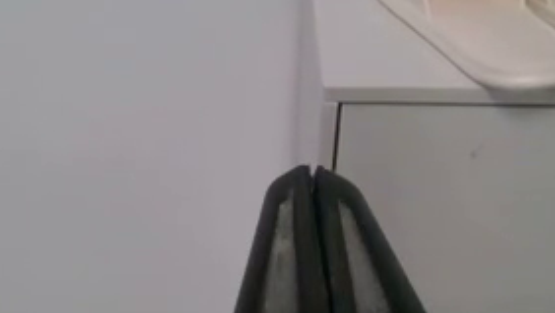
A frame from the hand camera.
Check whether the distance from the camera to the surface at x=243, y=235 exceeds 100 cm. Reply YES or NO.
NO
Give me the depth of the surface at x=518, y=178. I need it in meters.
0.334 m.
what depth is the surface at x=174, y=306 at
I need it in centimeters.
Somewhere near 71.3 cm.
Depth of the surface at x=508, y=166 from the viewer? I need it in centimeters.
It's 32.9 cm away.
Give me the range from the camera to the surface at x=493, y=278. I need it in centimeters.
Estimated at 37.6 cm.
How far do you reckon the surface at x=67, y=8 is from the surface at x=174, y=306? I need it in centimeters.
About 34.9 cm, straight-line.
